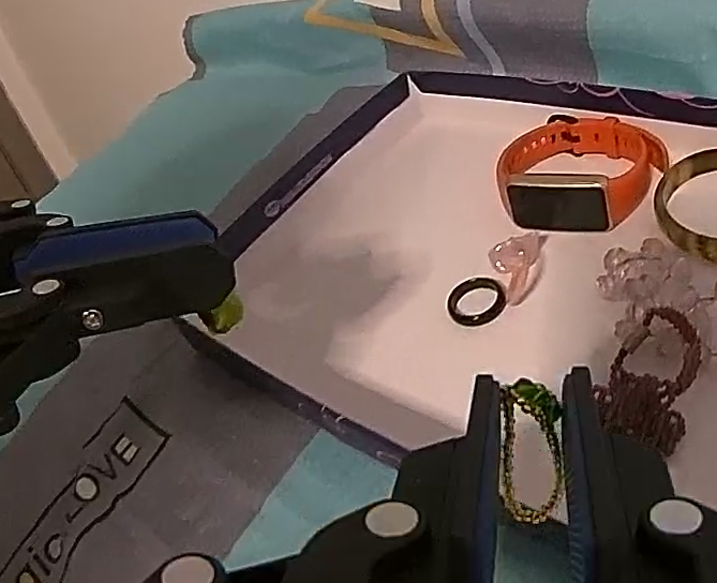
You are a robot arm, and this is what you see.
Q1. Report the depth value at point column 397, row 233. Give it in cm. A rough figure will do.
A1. 30 centimeters

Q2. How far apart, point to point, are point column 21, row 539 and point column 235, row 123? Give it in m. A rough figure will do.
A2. 0.33 meters

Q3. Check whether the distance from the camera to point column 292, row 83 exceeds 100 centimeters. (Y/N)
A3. N

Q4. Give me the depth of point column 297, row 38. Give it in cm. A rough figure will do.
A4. 50 centimeters

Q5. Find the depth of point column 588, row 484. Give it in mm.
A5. 85 millimeters

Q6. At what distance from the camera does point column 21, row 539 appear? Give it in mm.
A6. 261 millimeters

